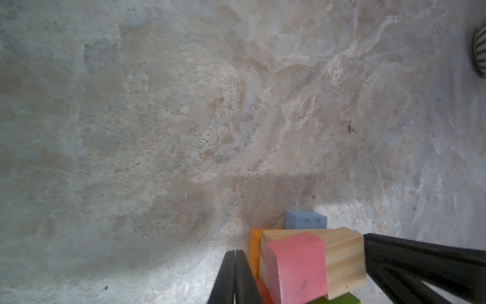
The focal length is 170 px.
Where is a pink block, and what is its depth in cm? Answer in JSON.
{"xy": [294, 254], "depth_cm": 9.1}
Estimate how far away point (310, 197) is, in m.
0.15
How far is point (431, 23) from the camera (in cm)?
19.6
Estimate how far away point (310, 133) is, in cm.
14.6
